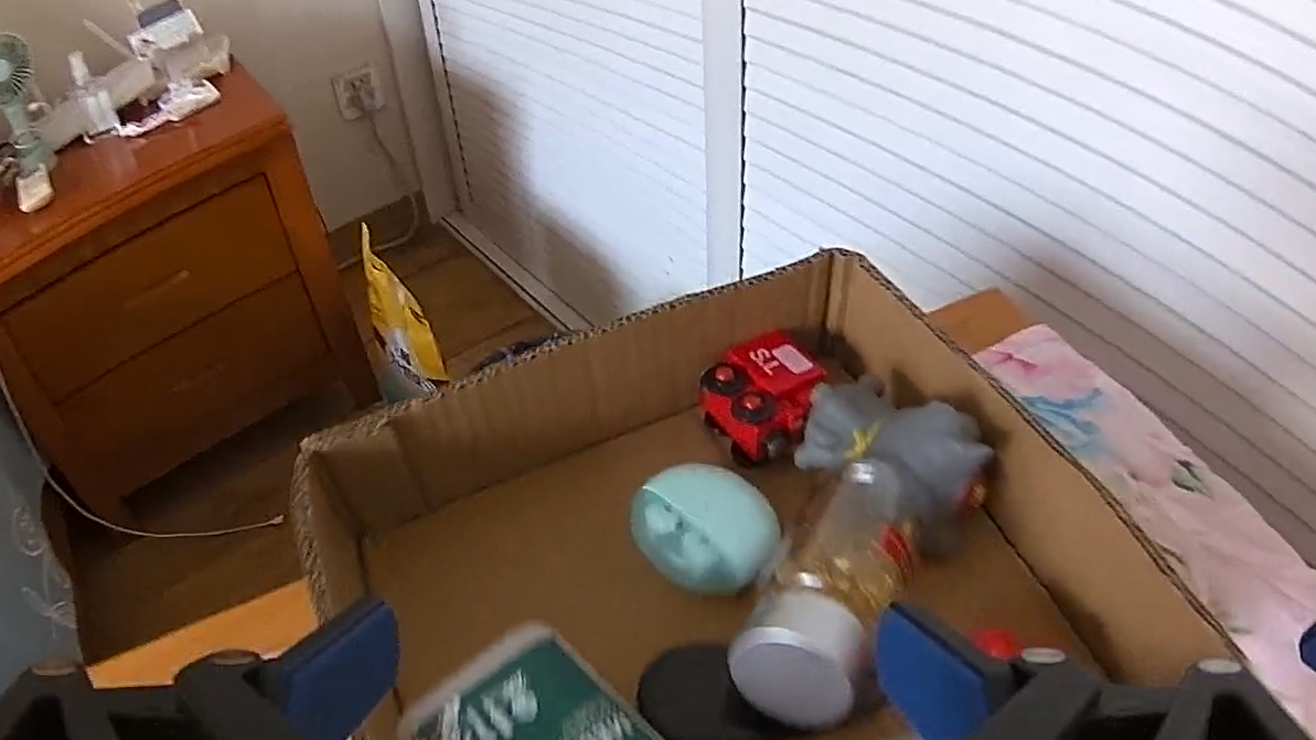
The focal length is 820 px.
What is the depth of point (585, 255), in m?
1.174
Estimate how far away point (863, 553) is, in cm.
24.9
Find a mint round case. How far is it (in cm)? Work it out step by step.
Location: (704, 531)
Endpoints: (659, 572), (750, 482)
Apparent size = √((750 - 659)² + (572 - 482)²) = 128 px
Actual size ≈ 4.9 cm
Depth = focal length · actual size / apparent size = 820 · 4.9 / 128 = 31.4 cm
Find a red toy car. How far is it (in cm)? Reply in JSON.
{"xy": [762, 390], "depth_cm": 33.8}
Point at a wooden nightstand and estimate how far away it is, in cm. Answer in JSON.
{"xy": [151, 271], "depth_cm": 84.3}
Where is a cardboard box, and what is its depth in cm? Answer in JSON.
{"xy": [1099, 496], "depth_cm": 24.8}
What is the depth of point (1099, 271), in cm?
47.2
